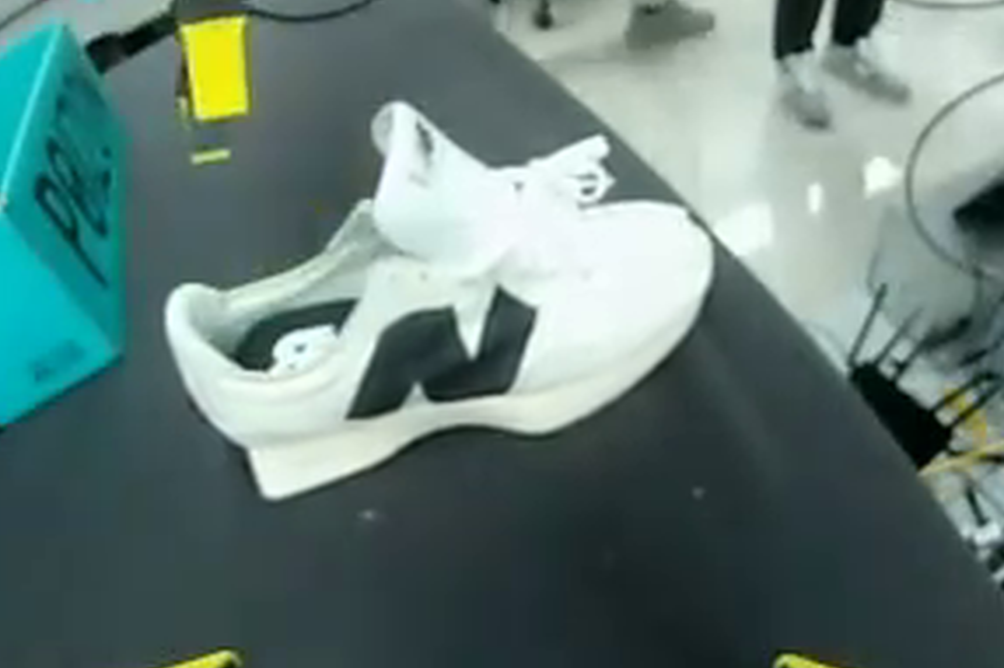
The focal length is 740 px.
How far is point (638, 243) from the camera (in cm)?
39.0
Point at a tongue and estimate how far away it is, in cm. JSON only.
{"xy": [435, 208], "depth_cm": 31.6}
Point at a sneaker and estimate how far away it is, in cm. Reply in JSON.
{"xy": [498, 299], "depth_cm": 35.8}
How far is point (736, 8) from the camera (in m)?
2.095
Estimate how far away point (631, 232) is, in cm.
39.3
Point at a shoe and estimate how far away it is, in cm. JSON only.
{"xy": [655, 26], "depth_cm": 207.4}
